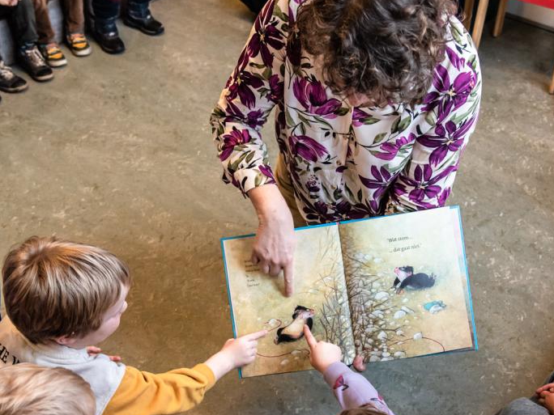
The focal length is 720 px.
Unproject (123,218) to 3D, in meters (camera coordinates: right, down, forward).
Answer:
(-0.64, 0.05, 3.03)

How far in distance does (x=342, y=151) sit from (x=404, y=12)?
501mm

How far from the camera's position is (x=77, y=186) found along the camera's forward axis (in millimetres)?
3190

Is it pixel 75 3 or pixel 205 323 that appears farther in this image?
pixel 75 3

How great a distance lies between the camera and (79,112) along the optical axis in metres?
3.65

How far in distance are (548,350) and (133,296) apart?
152cm

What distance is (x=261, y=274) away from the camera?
6.25ft

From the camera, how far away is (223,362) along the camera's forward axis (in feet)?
5.77

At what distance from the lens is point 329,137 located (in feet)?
6.34

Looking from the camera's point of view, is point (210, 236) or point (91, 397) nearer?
point (91, 397)

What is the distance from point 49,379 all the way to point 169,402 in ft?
1.39

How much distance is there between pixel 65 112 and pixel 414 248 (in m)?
2.32

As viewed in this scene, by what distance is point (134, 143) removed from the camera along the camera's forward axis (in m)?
3.45

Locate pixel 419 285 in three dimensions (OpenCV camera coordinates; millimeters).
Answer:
(386, 213, 1924)

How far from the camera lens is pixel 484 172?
329 cm

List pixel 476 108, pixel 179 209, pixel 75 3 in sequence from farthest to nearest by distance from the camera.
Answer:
pixel 75 3 → pixel 179 209 → pixel 476 108

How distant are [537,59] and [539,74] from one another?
164 mm

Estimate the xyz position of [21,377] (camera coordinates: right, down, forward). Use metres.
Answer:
(-0.46, 0.31, 1.29)

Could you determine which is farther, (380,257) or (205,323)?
(205,323)

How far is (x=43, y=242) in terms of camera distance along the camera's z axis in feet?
5.33

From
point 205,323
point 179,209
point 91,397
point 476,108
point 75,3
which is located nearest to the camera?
point 91,397

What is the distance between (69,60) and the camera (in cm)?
404

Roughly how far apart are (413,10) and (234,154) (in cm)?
63
